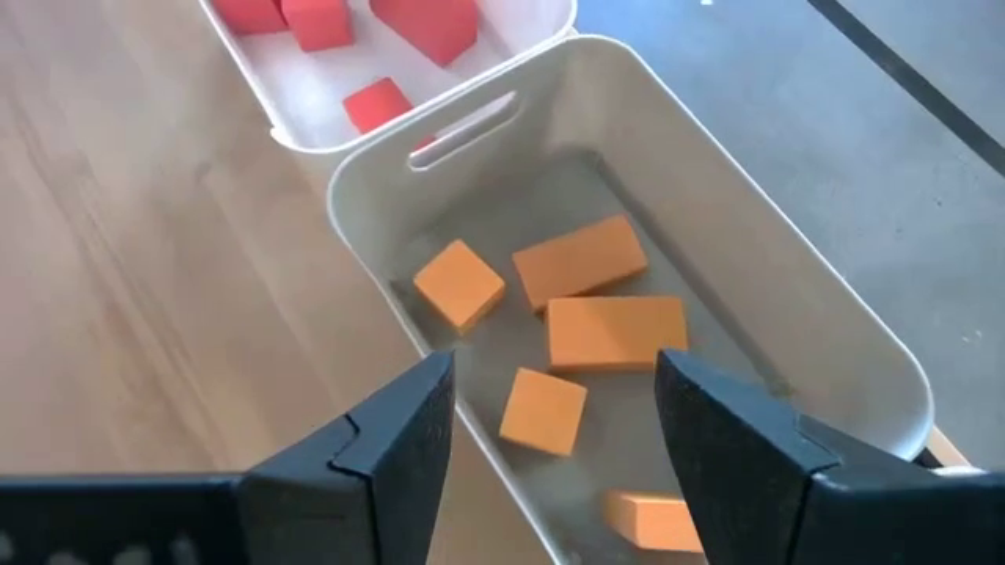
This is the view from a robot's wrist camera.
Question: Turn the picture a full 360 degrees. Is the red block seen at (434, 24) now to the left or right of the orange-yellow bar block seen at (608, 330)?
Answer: left

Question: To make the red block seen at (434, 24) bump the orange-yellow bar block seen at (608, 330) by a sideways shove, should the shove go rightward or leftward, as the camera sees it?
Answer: rightward

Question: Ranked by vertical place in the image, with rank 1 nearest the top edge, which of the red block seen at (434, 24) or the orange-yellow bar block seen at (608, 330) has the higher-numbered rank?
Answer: the orange-yellow bar block

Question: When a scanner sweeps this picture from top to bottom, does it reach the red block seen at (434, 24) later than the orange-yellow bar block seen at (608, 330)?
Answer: no

